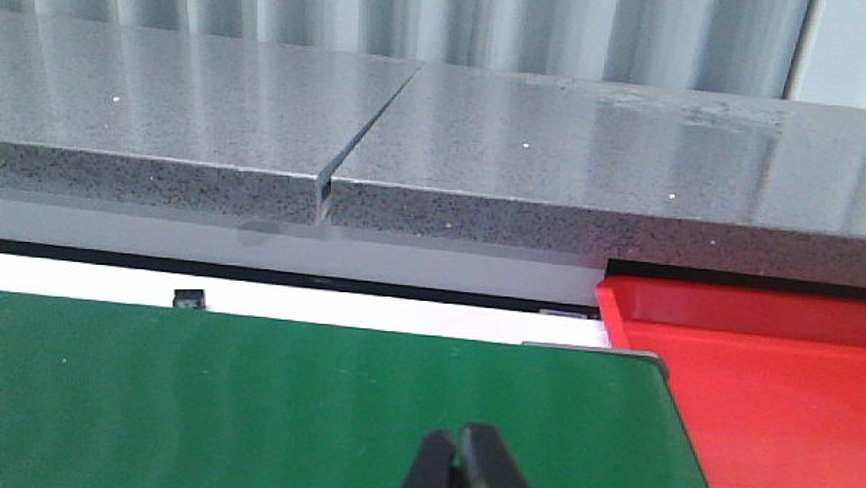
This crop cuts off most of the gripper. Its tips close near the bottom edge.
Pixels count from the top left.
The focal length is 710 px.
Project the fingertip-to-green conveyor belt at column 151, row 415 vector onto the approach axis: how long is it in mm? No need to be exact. About 162mm
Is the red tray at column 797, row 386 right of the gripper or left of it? Right
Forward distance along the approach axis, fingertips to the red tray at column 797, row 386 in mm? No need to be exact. About 343mm
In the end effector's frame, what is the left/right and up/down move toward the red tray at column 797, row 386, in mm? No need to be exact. 231mm right; 165mm down
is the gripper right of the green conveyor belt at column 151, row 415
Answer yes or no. Yes
